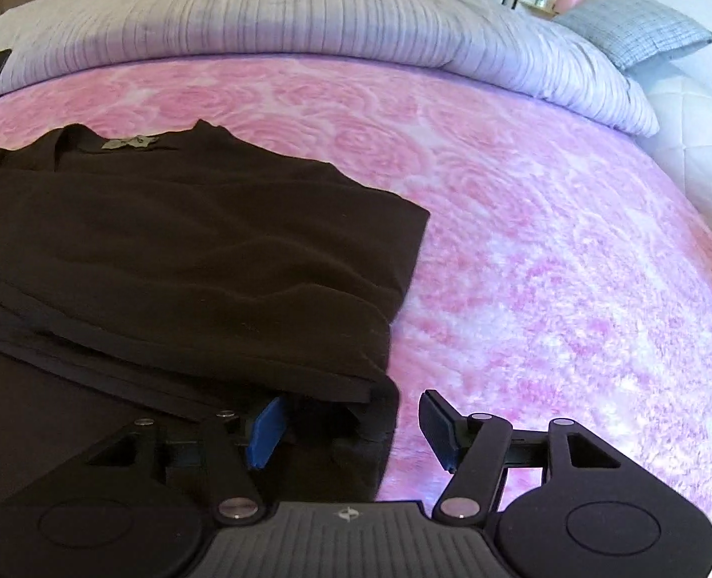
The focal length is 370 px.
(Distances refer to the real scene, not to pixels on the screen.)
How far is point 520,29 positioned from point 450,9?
0.175m

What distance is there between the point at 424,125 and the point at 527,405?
317 mm

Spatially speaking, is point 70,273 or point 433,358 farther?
point 433,358

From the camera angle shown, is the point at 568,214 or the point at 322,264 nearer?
the point at 322,264

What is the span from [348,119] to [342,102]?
0.049 meters

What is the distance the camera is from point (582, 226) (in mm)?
329

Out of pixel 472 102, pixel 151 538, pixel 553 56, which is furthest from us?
pixel 553 56

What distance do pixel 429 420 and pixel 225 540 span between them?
0.290 feet

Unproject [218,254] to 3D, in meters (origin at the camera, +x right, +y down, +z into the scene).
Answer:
(-0.066, -0.017, 0.174)

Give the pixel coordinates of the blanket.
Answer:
(553, 274)

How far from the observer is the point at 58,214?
0.582 feet

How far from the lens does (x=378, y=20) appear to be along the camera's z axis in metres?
0.508

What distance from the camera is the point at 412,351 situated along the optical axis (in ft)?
0.658

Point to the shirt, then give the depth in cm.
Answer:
(178, 254), 17.0 cm

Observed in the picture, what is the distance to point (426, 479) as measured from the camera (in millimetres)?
151

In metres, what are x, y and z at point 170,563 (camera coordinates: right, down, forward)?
(-0.026, 0.039, 0.038)

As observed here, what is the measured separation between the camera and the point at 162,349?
132mm

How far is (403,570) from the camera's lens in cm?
4.1

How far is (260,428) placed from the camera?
0.100 m
